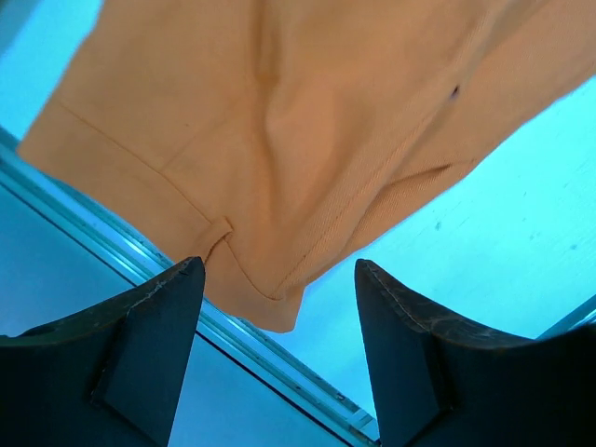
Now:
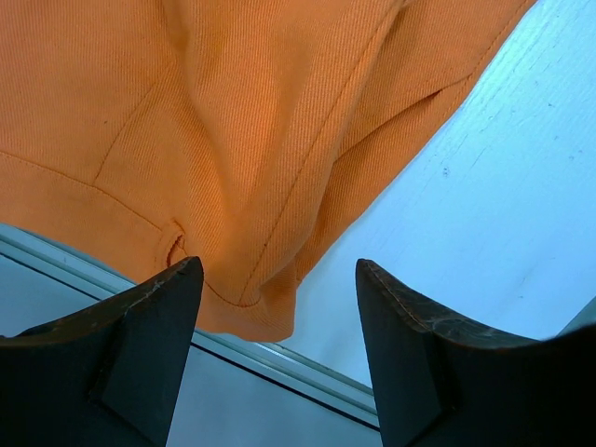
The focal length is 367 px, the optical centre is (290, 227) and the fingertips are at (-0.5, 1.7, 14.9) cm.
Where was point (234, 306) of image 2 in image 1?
[265, 298]
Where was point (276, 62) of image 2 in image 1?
[339, 117]
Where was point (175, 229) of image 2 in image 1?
[225, 226]
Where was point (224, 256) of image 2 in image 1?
[265, 256]
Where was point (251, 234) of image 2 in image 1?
[294, 245]
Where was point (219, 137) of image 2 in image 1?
[280, 162]
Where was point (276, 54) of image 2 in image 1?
[341, 111]
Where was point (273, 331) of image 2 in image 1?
[281, 323]
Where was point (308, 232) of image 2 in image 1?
[336, 254]
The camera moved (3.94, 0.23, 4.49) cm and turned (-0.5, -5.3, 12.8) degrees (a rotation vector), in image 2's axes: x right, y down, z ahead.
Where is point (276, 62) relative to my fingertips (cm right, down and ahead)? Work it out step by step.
In image 1: (339, 117)
Lens distortion: small
With the camera's turn undone = (339, 117) rotated by (0.5, 5.3, -12.8) degrees = (347, 100)
Parallax in x = 347 - 276 = 71 px
Pixels from centre = 347 - 290 = 57 px
Depth = (focal length × move right - pixels from centre × move ahead) / parallax = (367 × 3.94 - 57 × 4.49) / 71 = (1445.98 - 255.93) / 71 = 1190.05 / 71 = 16.8 cm
Right of the camera = (x - centre x) × depth / focal length = (276 - 290) × 16.8 / 367 = -0.6 cm
Down from the camera = (y - centre y) × depth / focal length = (62 - 227) × 16.8 / 367 = -7.6 cm
Offset = (right, down, depth) - fingertips = (-0.6, -7.6, 16.8) - (-0.5, 1.7, 14.9) = (-0.1, -9.3, 1.9) cm
Between the fingers? no
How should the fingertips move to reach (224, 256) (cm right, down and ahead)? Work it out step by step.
In image 1: (265, 256)
Lens distortion: small
With the camera's turn undone = (265, 256) rotated by (0.5, 5.3, -12.8) degrees = (305, 254)
Parallax in x = 305 - 224 = 81 px
Pixels from centre = 305 - 290 = 15 px
Depth = (focal length × move right - pixels from centre × move ahead) / parallax = (367 × 3.94 - 15 × 4.49) / 81 = (1445.98 - 67.35) / 81 = 1378.63 / 81 = 17.0 cm
Right of the camera = (x - centre x) × depth / focal length = (224 - 290) × 17.0 / 367 = -3.1 cm
Down from the camera = (y - centre y) × depth / focal length = (256 - 227) × 17.0 / 367 = 1.3 cm
Offset = (right, down, depth) - fingertips = (-3.1, 1.3, 17.0) - (-0.5, 1.7, 14.9) = (-2.6, -0.4, 2.1) cm
Between the fingers? no
